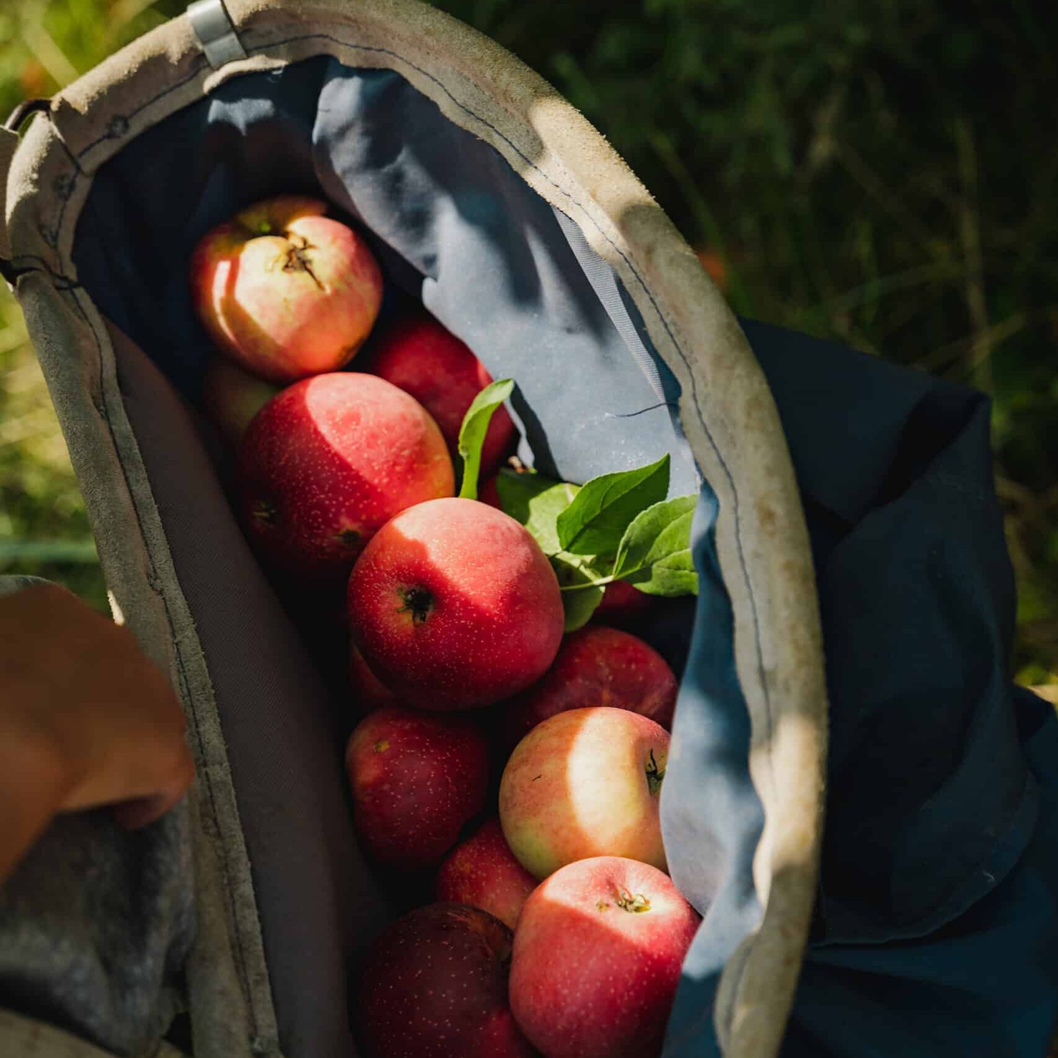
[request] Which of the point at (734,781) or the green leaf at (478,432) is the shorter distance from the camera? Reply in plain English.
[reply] Measured from the camera, the closer of the point at (734,781) and the green leaf at (478,432) is the point at (734,781).
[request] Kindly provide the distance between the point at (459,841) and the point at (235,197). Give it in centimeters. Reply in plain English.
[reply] The estimated distance from the point at (235,197) to the point at (459,841) is 24.8 centimeters.
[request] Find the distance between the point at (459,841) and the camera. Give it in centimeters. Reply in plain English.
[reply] The estimated depth of the point at (459,841) from the camera is 51.4 centimeters.
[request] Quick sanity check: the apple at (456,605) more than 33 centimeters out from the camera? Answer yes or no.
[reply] Yes.
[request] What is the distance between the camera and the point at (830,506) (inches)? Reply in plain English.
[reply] From the lens, the point at (830,506) is about 18.9 inches away.
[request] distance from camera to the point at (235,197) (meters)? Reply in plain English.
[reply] From the lens, the point at (235,197) is about 0.559 meters away.
